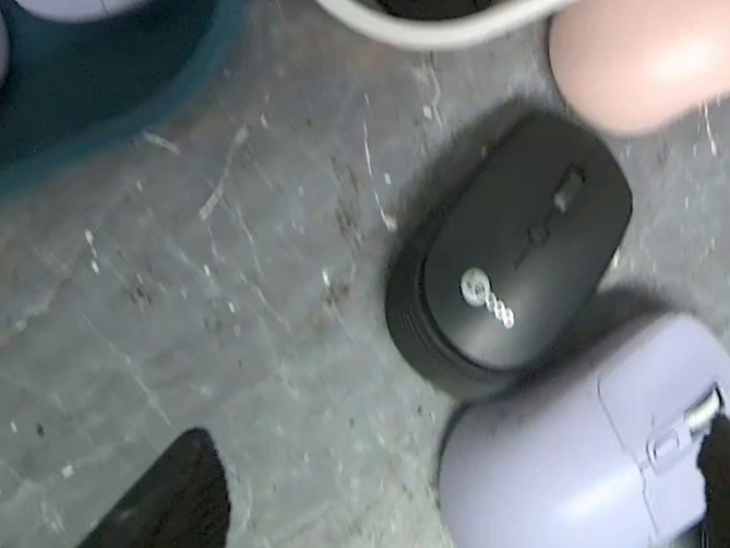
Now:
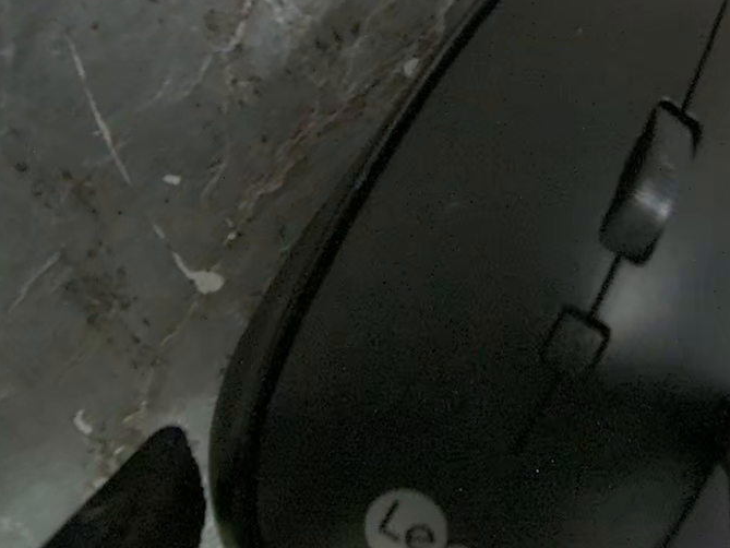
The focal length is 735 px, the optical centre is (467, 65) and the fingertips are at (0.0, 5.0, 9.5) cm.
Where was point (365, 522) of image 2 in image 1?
[461, 282]
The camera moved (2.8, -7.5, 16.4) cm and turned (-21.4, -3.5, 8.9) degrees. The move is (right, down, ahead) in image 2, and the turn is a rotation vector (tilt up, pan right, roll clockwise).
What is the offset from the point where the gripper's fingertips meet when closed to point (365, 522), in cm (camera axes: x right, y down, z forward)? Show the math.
Same point in image 1: (461, 282)
Lens distortion: small
Corrected for the turn = (461, 282) rotated by (21.4, 3.5, -8.9) degrees = (517, -3)
Parallax in y = -3 - 522 = -525 px
Pixels from centre = -3 - 65 = -68 px
Depth = (focal length * move down - pixels from centre * move ahead) / parallax = (735 * (-7.5) - (-68) * 16.4) / (-525) = (-5512.5 - (-1115.2)) / (-525) = -4397.3 / (-525) = 8.4 cm
Right of the camera: about -1.2 cm
Down from the camera: about 4.9 cm
Offset = (right, down, depth) - fingertips = (-1.2, 4.9, 8.4) - (0.0, 5.0, 9.5) = (-1.2, -0.1, -1.1) cm
Between the fingers? yes
